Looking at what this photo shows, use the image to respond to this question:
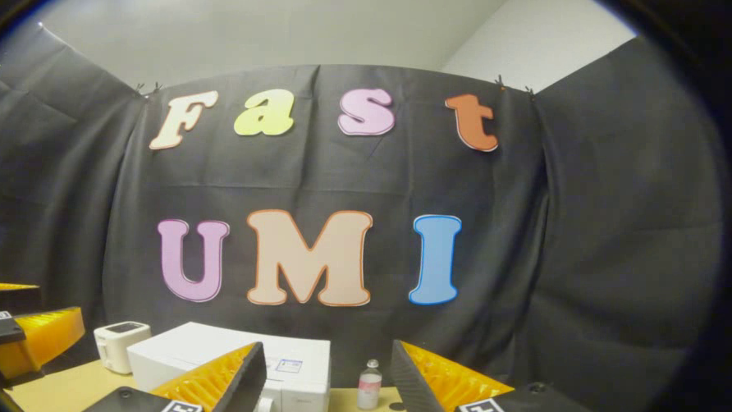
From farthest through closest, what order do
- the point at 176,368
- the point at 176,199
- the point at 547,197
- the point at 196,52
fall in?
the point at 196,52 → the point at 547,197 → the point at 176,199 → the point at 176,368

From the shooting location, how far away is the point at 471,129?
86.7cm

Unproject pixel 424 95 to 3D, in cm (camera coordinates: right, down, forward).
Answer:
(22.7, -46.6, 88.7)

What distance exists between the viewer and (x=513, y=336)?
741 mm

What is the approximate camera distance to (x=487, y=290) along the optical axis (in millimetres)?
743

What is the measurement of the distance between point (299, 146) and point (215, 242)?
1.409 feet

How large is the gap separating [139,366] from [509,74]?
6.540ft

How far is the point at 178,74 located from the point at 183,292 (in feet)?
6.355

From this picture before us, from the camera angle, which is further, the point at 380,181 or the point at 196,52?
the point at 196,52

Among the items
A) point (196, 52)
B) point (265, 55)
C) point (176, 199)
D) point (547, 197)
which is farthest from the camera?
point (265, 55)

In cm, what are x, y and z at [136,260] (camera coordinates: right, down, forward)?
(-77.9, 18.9, 62.8)

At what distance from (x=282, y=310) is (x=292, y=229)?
272mm

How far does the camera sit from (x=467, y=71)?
1.670 m

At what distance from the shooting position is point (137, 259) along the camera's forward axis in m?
0.629

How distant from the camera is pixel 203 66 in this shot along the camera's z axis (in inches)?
58.75

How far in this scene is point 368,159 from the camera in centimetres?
80.8

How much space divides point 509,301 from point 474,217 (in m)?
0.356

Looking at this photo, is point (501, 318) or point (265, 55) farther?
point (265, 55)

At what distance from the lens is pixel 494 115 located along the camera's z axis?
90.0cm

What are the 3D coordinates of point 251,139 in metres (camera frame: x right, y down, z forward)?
(-0.370, -0.259, 0.791)

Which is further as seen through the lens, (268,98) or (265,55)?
(265,55)

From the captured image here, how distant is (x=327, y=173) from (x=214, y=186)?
1.208ft

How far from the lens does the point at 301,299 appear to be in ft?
2.243
